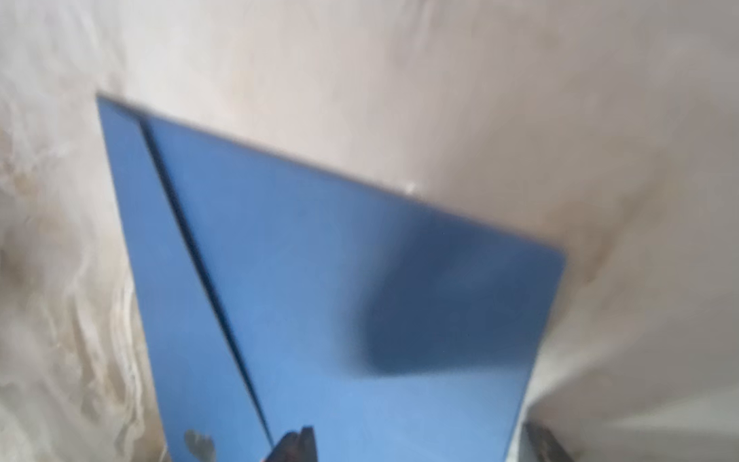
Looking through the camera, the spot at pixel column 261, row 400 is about 13.2 cm away.
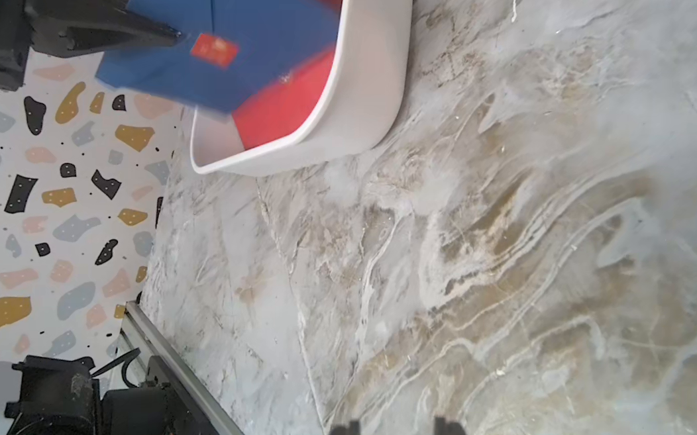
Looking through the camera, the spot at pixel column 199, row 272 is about 55.1 cm away.
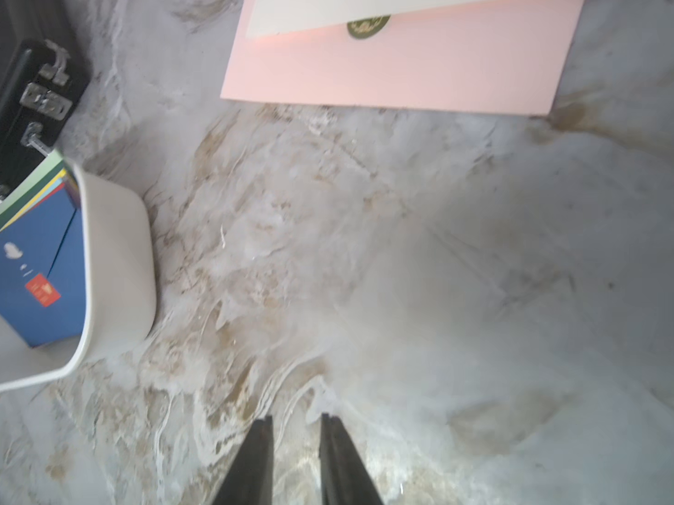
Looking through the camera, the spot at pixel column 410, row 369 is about 17.3 cm away.
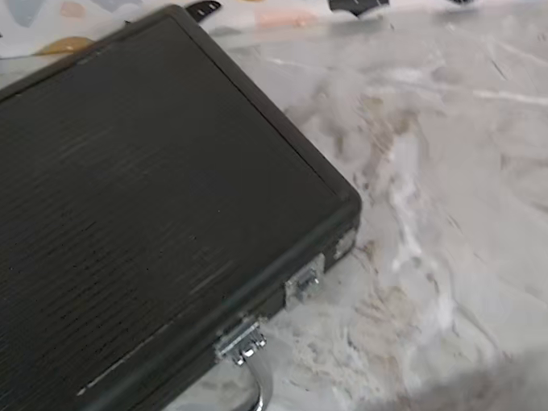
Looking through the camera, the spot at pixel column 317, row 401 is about 32.0 cm away.
